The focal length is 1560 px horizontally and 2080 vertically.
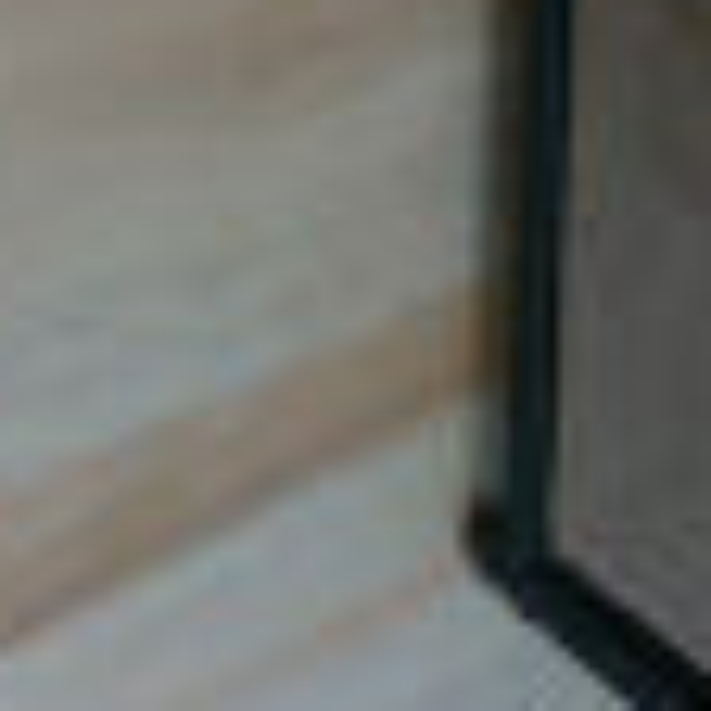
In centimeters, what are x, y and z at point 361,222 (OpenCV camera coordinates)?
(0.2, -3.0, 47.2)

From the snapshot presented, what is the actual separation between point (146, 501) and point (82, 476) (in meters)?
0.022

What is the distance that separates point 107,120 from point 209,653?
12.9 centimetres

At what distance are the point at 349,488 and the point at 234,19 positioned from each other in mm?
122

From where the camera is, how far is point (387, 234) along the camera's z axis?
479 mm

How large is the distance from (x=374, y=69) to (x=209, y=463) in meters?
0.099

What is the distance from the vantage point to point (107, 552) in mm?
439

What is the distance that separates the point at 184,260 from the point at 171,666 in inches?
3.64

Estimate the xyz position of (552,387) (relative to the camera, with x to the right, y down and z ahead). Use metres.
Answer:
(0.062, 0.008, 0.493)

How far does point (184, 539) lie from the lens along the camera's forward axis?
0.455 m

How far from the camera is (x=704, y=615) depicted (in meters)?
0.461

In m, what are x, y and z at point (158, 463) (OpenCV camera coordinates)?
(-0.055, 0.023, 0.443)

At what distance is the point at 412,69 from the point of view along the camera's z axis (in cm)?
47.2

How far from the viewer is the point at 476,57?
0.487 m

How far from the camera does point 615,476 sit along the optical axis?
48.0cm

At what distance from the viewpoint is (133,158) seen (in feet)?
1.368

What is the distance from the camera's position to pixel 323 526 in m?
0.489

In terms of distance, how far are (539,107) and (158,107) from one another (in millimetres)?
124
